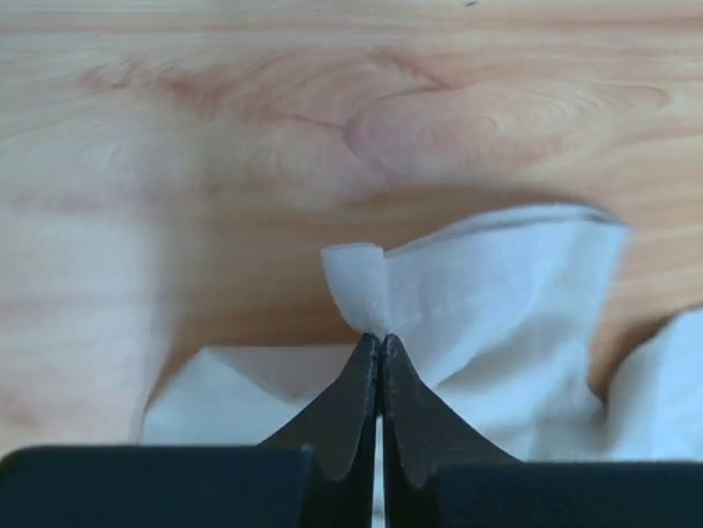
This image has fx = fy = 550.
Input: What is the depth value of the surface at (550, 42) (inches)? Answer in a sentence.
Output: In this image, the depth of the surface at (550, 42) is roughly 8.3 inches.
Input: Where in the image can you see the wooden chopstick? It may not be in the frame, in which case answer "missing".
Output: missing
